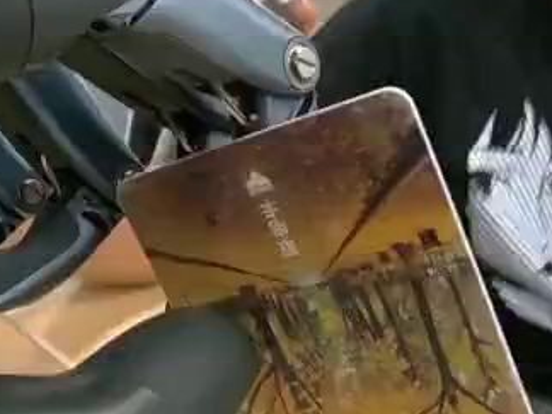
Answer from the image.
> From where this photo was taken, how far away is the spot at pixel (447, 87)? (in centimeters) Return JSON.
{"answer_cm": 65.7}
> From where this photo was taken, how far away is the spot at pixel (547, 133)? (in centimeters) Return JSON.
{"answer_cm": 64.6}
> From where this photo was taken, how far away is the spot at pixel (532, 358)? (in centimeters) Return JSON.
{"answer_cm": 69.4}
> From where this photo was taken, how far away is the spot at pixel (445, 106)? (in centimeters) Return JSON.
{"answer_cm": 66.0}
> How far does the spot at pixel (447, 87) sit from the spot at pixel (547, 133)? (in centimeters) Return JSON.
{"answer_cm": 9.6}
> Measure the straight-line distance from the spot at pixel (445, 106) to the spot at pixel (532, 358). (in centimeters) Return JSON.
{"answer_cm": 25.3}
